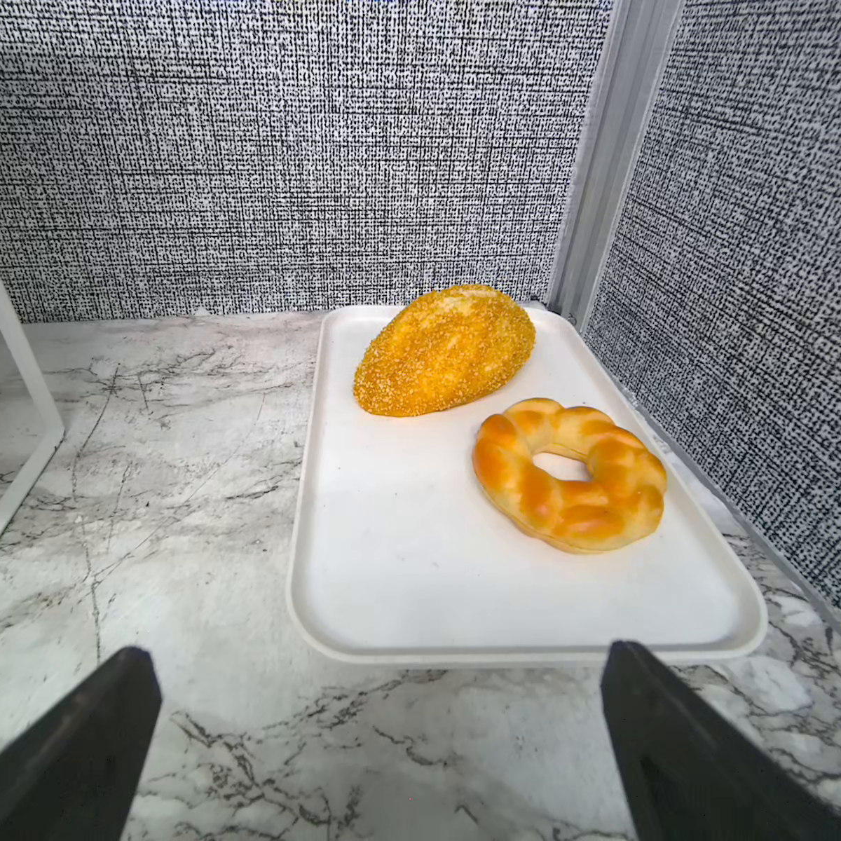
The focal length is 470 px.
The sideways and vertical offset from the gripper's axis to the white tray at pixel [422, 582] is 0.02 meters right and 0.09 meters down.
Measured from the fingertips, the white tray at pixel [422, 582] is 0.14 meters away.
